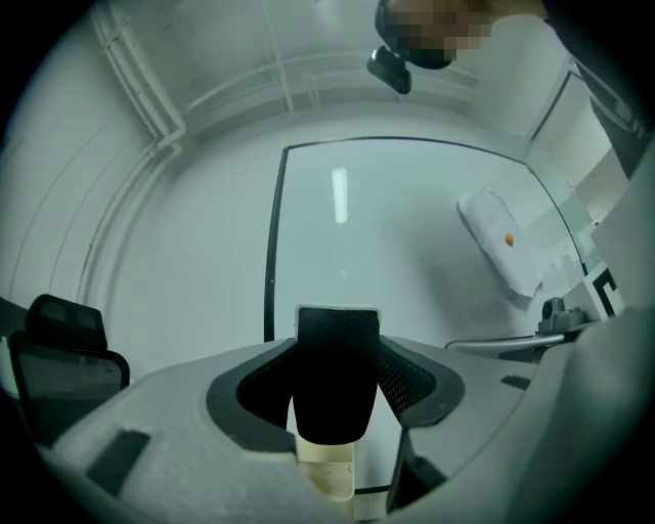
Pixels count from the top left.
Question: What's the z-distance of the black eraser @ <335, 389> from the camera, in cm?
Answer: 8.1

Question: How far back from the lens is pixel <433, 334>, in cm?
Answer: 21.2

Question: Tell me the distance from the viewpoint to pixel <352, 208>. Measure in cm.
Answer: 31.5

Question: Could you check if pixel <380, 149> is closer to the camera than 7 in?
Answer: No.

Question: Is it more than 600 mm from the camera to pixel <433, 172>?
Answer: No.

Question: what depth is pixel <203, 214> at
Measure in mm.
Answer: 361

